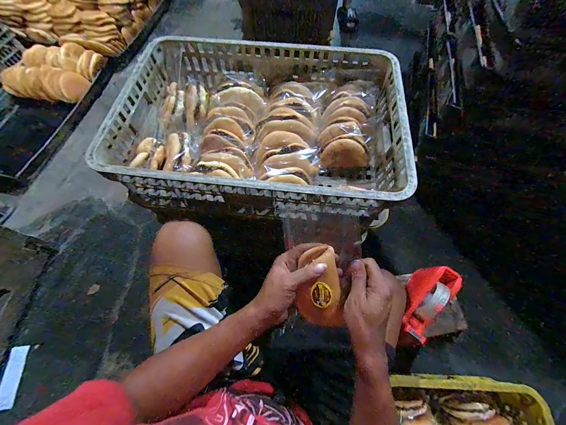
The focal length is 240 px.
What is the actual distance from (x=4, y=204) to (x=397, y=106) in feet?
4.896

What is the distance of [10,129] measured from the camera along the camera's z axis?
1219 mm

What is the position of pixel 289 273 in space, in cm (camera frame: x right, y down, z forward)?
(1.0, 9.0, 35.1)

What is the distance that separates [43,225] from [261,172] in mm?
1001

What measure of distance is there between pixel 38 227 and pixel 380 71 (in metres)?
1.322

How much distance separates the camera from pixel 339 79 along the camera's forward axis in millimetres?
629

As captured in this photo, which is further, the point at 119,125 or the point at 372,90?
the point at 372,90

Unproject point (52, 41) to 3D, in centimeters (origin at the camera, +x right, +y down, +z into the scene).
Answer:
(-131.8, -98.1, 136.5)

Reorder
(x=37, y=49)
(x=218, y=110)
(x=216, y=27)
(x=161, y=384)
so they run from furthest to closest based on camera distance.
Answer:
(x=216, y=27) → (x=37, y=49) → (x=218, y=110) → (x=161, y=384)

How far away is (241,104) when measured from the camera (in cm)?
62.0

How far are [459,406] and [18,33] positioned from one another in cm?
260.5

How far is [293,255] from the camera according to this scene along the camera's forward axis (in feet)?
1.235

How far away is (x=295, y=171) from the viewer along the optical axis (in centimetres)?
50.5

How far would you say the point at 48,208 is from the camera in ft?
3.680

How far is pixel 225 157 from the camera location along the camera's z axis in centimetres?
51.4

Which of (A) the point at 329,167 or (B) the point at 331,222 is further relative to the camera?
(A) the point at 329,167

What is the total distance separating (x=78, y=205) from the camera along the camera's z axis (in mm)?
989

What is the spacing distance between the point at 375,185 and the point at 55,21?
1975 millimetres

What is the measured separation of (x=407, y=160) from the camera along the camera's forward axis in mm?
441

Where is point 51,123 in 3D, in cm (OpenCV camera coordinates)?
(-127.8, -49.2, 131.6)

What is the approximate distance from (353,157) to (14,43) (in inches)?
79.53

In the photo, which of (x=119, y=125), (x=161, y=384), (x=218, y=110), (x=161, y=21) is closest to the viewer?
(x=161, y=384)
